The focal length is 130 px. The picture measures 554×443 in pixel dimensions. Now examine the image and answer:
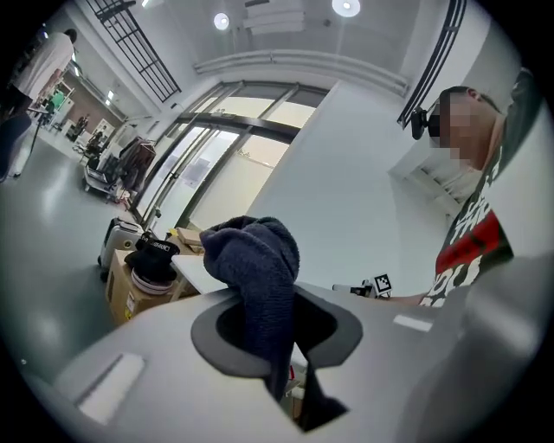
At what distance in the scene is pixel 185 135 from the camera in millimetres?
2365

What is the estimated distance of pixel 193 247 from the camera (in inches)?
36.76

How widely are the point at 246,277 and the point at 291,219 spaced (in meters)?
1.127

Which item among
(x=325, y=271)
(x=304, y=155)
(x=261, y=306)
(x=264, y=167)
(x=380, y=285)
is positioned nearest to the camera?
(x=261, y=306)

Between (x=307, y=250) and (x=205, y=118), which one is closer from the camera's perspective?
(x=307, y=250)

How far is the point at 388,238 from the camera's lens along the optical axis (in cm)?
100.9

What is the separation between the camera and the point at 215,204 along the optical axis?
1.770m

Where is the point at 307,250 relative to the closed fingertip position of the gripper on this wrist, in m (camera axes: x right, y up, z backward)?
(0.277, -0.216, -0.990)

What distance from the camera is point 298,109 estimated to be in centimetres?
206.1

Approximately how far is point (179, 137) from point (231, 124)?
1383 mm

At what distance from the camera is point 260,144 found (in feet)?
6.448

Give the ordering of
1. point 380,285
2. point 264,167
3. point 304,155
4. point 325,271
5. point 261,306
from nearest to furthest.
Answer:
point 261,306, point 380,285, point 325,271, point 304,155, point 264,167

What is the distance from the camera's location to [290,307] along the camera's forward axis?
81mm

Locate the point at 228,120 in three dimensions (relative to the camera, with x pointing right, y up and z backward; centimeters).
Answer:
(-89.2, 192.2, -208.8)

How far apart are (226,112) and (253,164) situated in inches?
68.82

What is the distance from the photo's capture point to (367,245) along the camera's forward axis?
3.376 feet

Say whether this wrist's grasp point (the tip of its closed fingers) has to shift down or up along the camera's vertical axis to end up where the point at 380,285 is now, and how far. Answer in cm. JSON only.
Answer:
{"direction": "down", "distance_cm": 15.3}

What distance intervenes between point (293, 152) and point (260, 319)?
62.32 inches

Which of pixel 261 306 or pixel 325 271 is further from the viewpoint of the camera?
pixel 325 271

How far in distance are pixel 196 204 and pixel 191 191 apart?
9.95 inches

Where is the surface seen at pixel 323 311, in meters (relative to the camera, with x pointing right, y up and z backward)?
(0.029, -0.056, -0.067)

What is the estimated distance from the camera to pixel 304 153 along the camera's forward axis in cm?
137.6

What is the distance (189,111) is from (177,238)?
3.988 metres

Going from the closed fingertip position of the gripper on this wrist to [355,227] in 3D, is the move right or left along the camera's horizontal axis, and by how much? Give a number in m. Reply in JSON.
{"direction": "right", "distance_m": 0.729}

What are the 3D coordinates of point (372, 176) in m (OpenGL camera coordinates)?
(1.057, 0.464, -1.182)

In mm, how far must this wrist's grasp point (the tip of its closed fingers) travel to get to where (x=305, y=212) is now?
1124
